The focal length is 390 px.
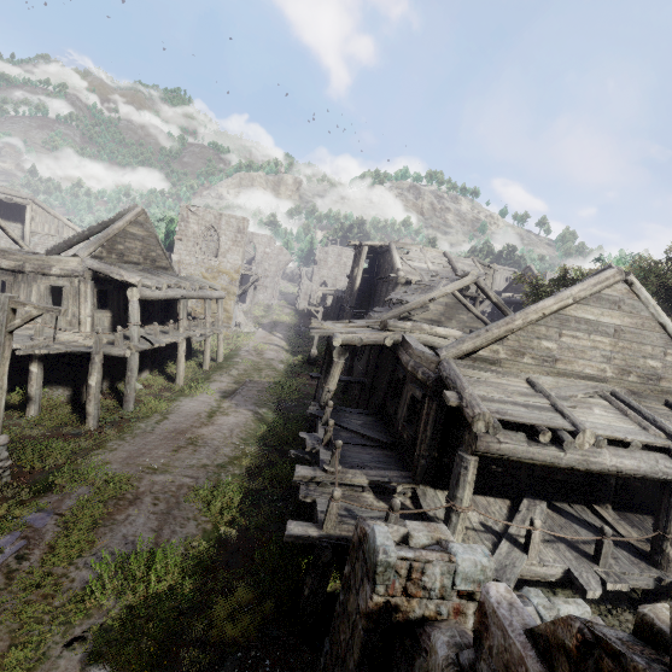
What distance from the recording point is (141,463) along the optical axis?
12.1 meters

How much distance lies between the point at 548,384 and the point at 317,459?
6270 mm

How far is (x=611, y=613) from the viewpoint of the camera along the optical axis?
8.01 m

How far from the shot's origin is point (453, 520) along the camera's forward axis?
7431mm

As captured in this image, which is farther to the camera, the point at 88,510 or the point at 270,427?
the point at 270,427

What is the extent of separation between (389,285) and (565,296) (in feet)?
64.5

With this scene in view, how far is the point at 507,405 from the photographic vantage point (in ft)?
26.5

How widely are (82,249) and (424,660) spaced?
1844 centimetres

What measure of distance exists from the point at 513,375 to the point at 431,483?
3.35 m

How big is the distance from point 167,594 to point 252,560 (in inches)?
79.2

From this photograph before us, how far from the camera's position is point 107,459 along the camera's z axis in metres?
12.0

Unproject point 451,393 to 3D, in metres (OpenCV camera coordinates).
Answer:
(2.47, 1.22, 8.16)

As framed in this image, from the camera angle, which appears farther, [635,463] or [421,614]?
[635,463]

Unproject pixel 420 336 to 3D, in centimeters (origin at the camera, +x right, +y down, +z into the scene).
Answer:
(312, -1, 1407)

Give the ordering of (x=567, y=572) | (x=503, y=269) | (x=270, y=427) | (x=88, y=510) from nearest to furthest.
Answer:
1. (x=567, y=572)
2. (x=88, y=510)
3. (x=270, y=427)
4. (x=503, y=269)

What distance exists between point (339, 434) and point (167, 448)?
6019 mm

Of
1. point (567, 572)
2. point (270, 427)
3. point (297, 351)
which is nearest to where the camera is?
point (567, 572)

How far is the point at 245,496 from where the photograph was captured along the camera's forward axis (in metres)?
11.5

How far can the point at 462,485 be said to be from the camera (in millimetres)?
7419

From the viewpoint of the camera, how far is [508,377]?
955 centimetres

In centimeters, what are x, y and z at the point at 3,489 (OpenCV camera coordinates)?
(-811, 372, 989)

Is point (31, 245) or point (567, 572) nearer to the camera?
point (567, 572)

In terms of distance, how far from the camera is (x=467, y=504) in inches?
292
